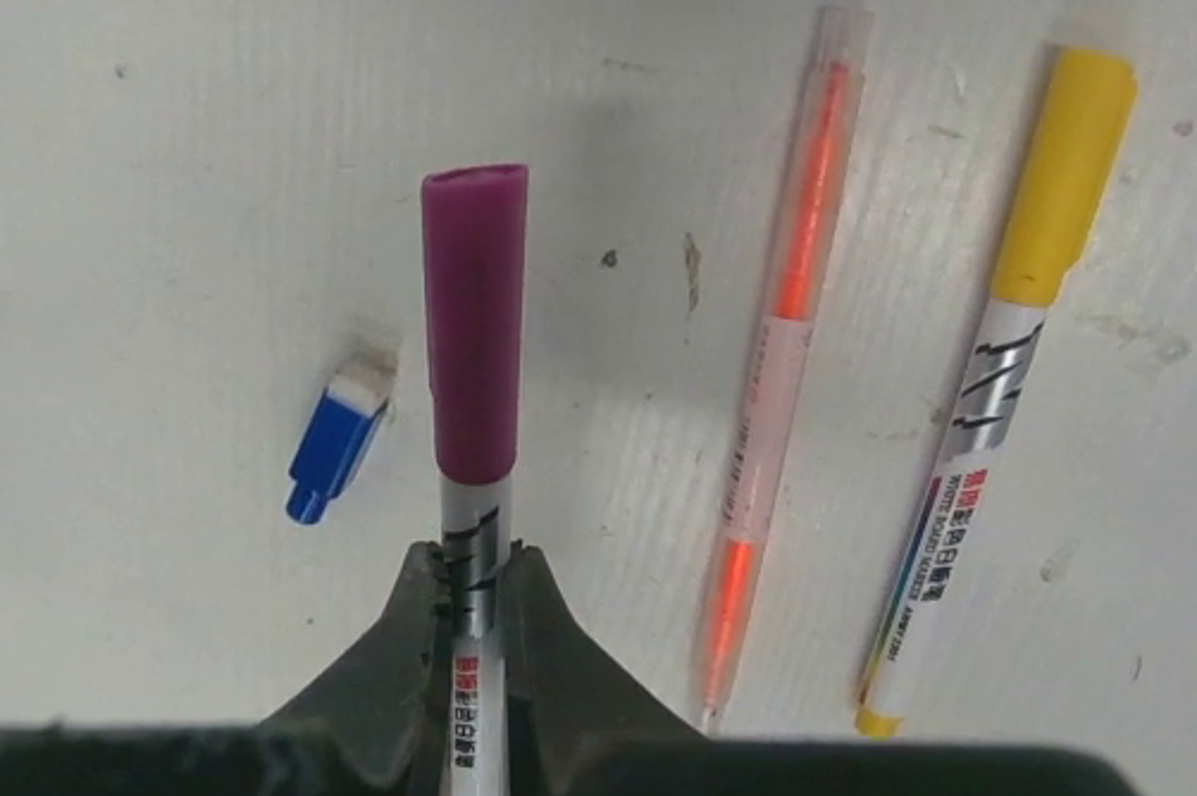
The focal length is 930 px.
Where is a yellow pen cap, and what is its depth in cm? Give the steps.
Location: (1090, 94)
Edges: (1023, 167), (1103, 191)
Size in pixels = √((1103 − 1023)² + (191 − 167)²) = 84 px
Real size ≈ 1.4 cm
Distance from the camera = focal length × real size / size in pixels = 930 × 1.4 / 84 = 15.5 cm
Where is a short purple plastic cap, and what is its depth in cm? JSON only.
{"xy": [470, 206], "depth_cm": 9.9}
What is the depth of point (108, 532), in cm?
24.0
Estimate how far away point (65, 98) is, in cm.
19.9
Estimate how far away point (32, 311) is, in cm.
22.0
